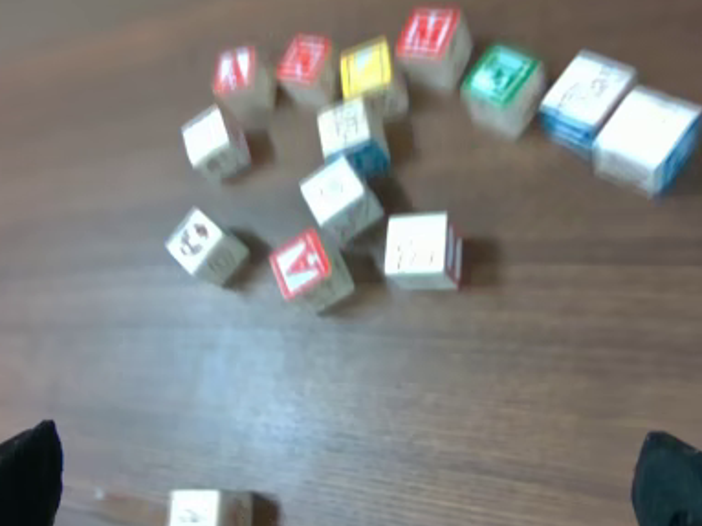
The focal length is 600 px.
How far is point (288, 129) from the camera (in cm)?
38.7
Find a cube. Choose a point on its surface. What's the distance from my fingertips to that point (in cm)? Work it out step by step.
Where the fingertips would meet: at (347, 460), depth ≈ 9.5 cm
Cube: at (644, 143), depth ≈ 25.4 cm
Ahead = object depth - fingertip depth = 25.4 - 9.5 = 15.9 cm
Right of the fingertips ≈ 12.7 cm
Down from the fingertips ≈ -7.7 cm
Distance = √(ahead² + right² + down²) = √(15.9² + 12.7² + (-7.7)²) = 21.8 cm
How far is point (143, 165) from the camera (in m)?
0.437
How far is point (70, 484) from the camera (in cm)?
35.7
